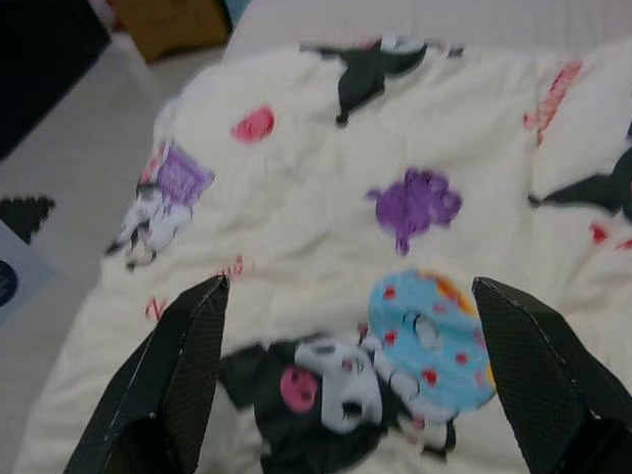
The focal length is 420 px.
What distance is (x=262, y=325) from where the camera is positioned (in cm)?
43.6

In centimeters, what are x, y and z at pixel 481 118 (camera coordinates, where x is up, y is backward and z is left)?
(15.6, -54.7, -21.8)

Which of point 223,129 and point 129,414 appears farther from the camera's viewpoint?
point 223,129

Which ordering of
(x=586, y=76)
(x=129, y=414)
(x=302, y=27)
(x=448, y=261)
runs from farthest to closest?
(x=302, y=27) > (x=586, y=76) > (x=448, y=261) > (x=129, y=414)

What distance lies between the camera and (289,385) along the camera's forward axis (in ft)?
1.27

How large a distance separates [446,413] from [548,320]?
11.67 inches

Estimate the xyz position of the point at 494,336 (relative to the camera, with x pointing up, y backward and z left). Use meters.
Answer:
(-0.025, -0.103, -0.044)

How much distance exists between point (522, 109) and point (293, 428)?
1.567ft

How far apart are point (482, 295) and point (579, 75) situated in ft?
1.93

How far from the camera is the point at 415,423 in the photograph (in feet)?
1.14

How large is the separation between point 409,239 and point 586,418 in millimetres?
414

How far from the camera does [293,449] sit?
1.225ft

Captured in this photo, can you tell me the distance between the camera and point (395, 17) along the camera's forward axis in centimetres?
81.8

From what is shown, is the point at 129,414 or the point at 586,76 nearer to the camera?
the point at 129,414

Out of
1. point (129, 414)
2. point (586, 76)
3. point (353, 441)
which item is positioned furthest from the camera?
point (586, 76)

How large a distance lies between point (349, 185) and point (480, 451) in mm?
317

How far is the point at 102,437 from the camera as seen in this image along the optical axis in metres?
0.06

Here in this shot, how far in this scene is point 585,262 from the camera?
41.7cm

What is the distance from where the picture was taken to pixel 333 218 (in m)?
0.50

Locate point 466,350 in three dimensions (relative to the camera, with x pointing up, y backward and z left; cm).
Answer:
(-10.0, -36.6, -13.2)

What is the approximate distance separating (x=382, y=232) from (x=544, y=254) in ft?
0.56

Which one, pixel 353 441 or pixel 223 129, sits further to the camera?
pixel 223 129

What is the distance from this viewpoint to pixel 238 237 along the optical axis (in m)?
0.52
